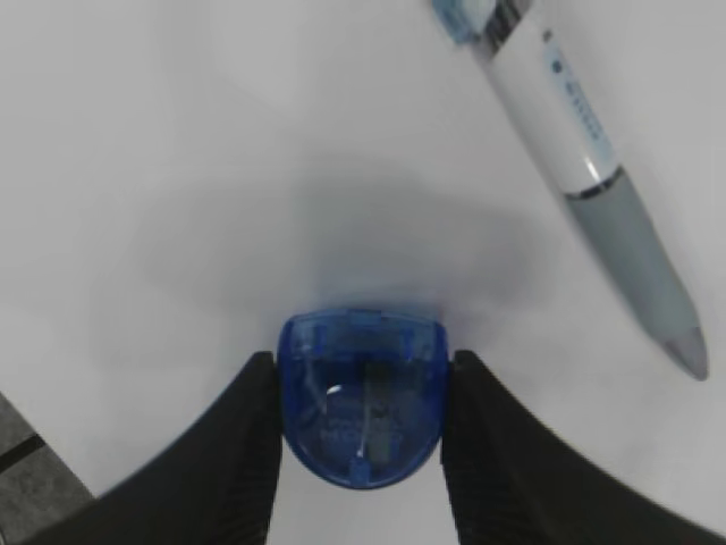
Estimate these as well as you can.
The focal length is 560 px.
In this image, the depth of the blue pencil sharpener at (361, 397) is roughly 11.6 centimeters.
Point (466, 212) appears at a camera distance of 12.1 centimeters.
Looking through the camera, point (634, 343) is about 13.0 centimeters away.
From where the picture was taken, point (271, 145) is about 11.8 centimeters away.
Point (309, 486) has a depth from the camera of 15.5 centimeters.
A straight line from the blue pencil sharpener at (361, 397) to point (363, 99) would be 6.1 centimeters long.
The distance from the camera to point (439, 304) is 13.0 centimeters.
